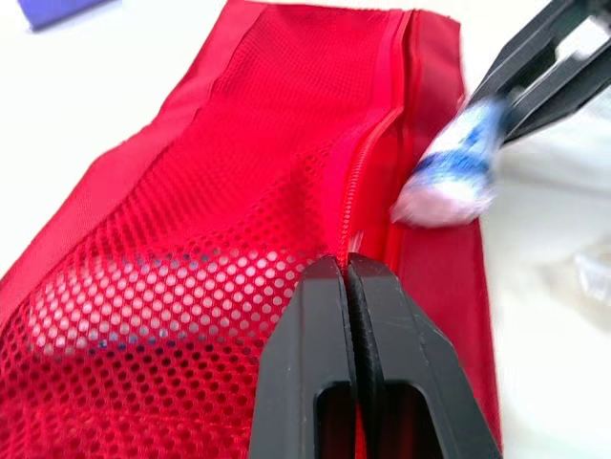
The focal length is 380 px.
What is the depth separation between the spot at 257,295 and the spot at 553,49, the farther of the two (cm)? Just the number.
4.2

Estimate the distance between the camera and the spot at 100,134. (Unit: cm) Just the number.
19.6

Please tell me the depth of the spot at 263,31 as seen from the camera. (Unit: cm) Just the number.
22.7

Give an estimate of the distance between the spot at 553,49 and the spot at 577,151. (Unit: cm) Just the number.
4.9

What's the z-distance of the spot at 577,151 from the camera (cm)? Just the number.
17.0

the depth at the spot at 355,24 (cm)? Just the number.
24.4

